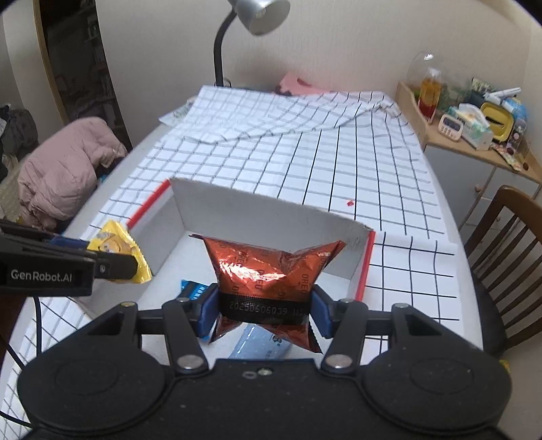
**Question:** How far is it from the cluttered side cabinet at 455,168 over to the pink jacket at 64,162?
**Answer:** ~139.5 cm.

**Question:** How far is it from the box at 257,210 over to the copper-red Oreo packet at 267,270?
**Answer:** ~19.1 cm.

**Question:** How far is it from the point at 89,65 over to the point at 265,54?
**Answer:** ~310.3 cm.

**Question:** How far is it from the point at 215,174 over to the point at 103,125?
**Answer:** ~77.9 cm.

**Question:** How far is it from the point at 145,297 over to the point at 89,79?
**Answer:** ~361.7 cm.

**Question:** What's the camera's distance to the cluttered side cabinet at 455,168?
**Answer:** ~59.2 cm.

